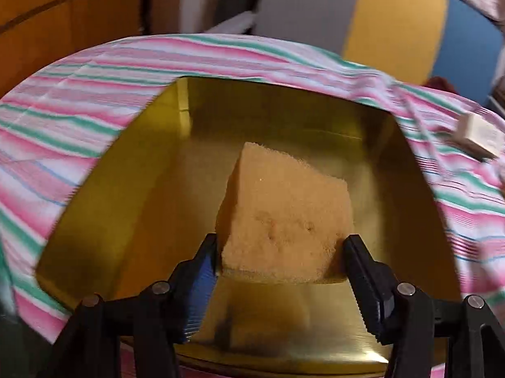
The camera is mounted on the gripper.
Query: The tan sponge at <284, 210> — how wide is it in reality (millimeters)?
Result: Somewhere near 65 mm.
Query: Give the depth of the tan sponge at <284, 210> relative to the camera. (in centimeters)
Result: That's 11.2 cm.
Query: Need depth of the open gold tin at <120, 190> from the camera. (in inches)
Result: Roughly 7.6 in.
